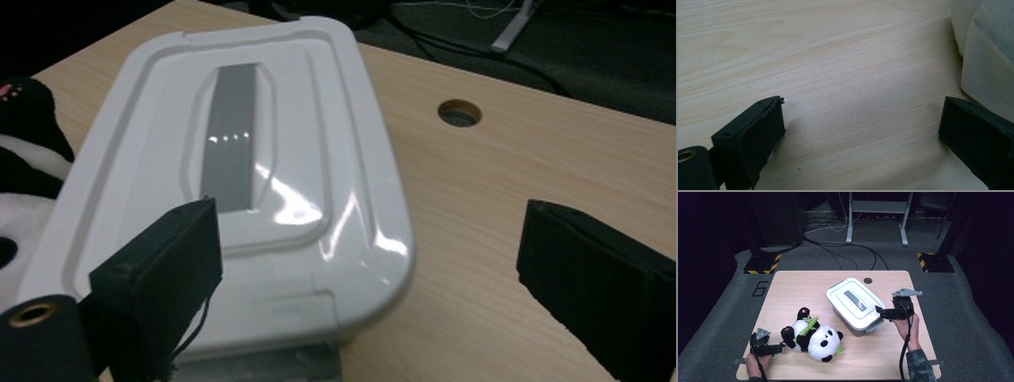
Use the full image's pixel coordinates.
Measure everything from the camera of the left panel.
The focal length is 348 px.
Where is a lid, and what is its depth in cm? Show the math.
Position in the image: (239, 183)
Edge pixels: (54, 210), (395, 172)
Span in pixels = √((395 − 54)² + (210 − 172)²) = 343 px
Actual span ≈ 17.1 cm
Depth = focal length × actual span / span in pixels = 348 × 17.1 / 343 = 17.3 cm
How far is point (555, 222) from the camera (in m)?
0.078
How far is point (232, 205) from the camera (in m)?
0.168
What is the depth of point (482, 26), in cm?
170.2
